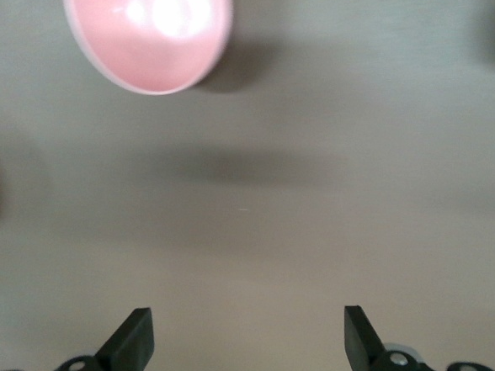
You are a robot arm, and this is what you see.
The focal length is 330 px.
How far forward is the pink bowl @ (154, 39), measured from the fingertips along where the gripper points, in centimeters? 17.0 cm.
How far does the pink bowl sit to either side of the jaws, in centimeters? Left: 10.0 cm.
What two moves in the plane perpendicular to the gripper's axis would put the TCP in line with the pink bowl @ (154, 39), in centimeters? Left: 10.0 cm; up: 18.8 cm.
